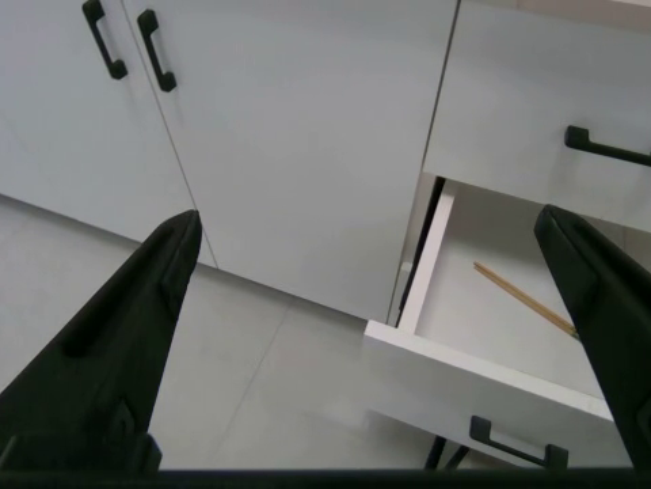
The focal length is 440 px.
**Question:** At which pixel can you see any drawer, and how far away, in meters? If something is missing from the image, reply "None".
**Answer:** column 520, row 381, 0.392 meters

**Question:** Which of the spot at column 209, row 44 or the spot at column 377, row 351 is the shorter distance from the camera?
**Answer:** The spot at column 377, row 351 is nearer the lens.

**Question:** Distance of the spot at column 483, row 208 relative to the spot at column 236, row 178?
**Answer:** That's roughly 0.406 meters.

